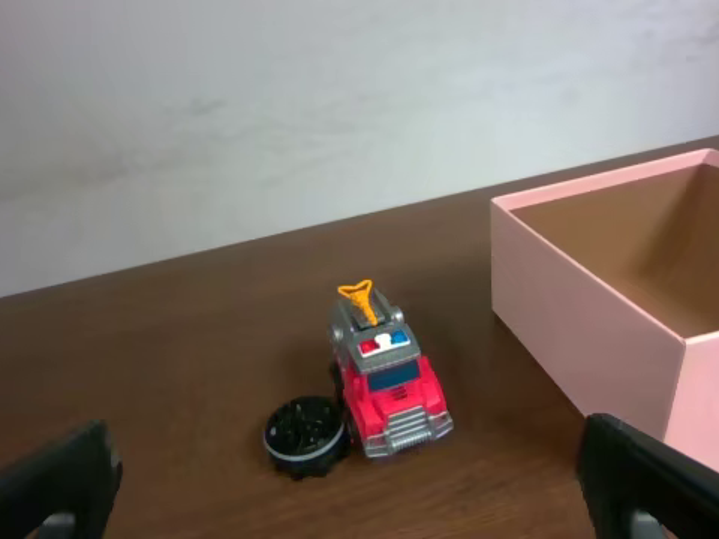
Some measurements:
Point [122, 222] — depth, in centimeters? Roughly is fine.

58

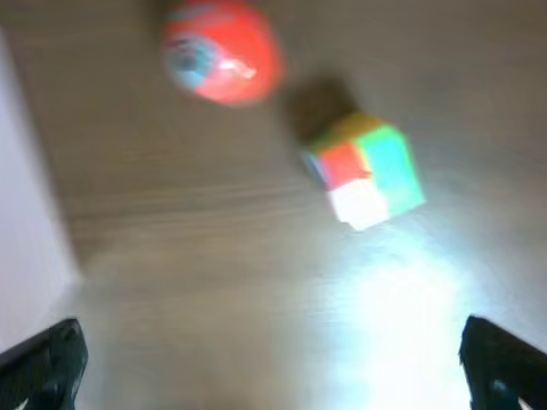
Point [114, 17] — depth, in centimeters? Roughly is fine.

24

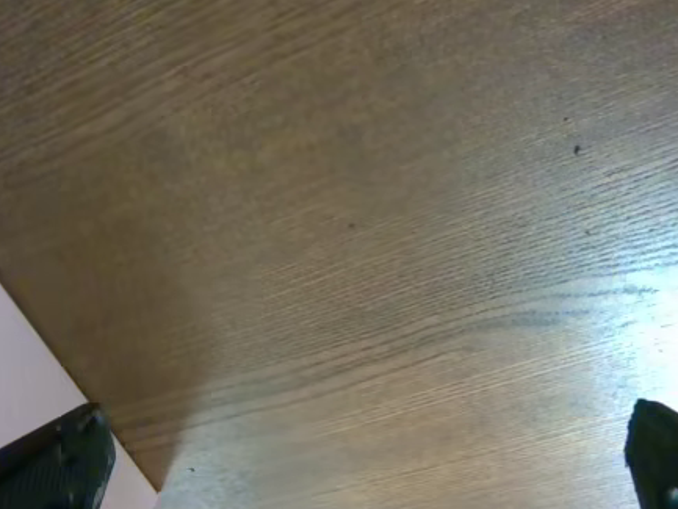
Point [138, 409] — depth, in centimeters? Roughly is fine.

31

